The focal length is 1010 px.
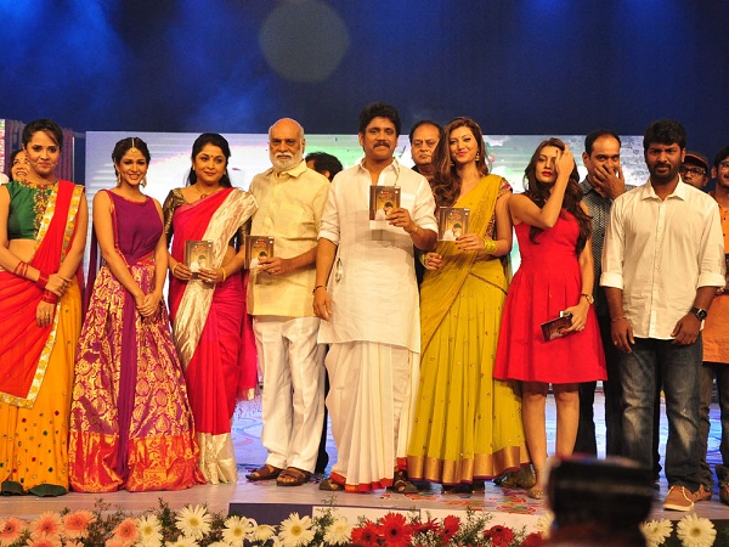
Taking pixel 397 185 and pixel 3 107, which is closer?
pixel 397 185

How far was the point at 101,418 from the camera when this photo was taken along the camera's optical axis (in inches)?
199

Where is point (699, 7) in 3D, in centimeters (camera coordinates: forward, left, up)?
(1005, -331, 263)

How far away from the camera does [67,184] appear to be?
5.21 metres

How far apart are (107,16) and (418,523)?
790 centimetres

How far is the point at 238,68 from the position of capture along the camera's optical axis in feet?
33.5

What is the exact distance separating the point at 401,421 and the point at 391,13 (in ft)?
19.9

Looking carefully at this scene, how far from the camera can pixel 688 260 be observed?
473cm

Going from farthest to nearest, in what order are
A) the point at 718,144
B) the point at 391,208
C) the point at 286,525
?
1. the point at 718,144
2. the point at 391,208
3. the point at 286,525

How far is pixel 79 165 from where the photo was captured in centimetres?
1035

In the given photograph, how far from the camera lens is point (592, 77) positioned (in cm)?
1015

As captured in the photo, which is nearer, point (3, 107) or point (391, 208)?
point (391, 208)

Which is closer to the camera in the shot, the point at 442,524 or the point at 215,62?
the point at 442,524

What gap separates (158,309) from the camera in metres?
5.30

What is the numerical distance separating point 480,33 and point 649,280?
5.91 m

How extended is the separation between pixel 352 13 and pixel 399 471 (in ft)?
20.5

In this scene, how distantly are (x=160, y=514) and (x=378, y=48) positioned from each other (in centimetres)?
718

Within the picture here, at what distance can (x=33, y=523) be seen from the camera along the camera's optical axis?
3.51 meters

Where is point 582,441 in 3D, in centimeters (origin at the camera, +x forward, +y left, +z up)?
(535, -115, -89)

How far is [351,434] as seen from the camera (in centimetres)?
502

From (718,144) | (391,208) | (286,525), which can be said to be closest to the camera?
(286,525)

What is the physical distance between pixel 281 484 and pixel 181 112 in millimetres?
5974

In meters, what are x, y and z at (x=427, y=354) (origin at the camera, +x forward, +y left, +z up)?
(5.09, -0.31, -0.41)
